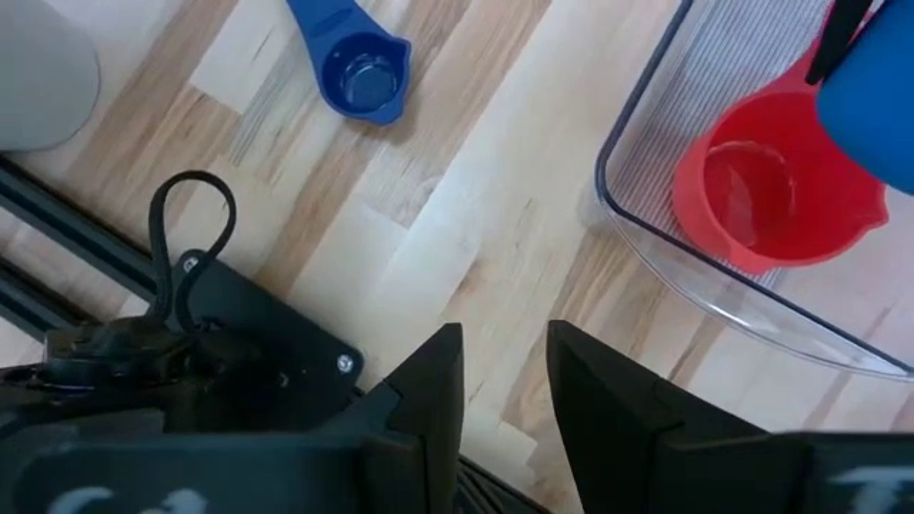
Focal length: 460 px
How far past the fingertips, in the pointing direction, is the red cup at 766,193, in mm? 164 mm
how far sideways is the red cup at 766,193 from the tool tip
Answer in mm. Right by 164 mm
